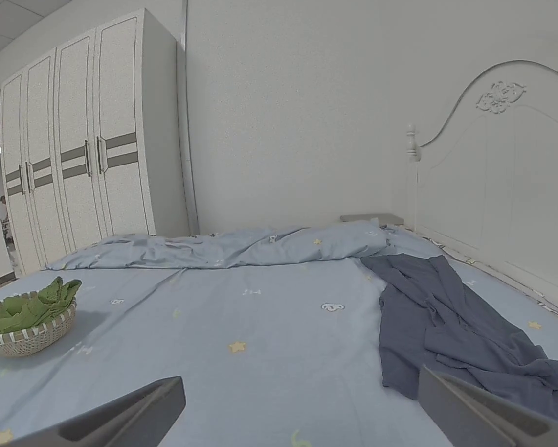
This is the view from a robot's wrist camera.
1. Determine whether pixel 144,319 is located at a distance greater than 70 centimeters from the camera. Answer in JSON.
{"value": false}
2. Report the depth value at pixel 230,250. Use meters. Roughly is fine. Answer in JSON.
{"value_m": 0.94}
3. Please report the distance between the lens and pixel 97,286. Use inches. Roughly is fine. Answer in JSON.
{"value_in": 30}
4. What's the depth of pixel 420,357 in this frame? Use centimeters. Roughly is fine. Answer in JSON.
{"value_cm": 32}
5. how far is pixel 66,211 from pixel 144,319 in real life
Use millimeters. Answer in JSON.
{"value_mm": 1620}
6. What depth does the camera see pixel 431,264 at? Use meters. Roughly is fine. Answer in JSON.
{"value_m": 0.72}
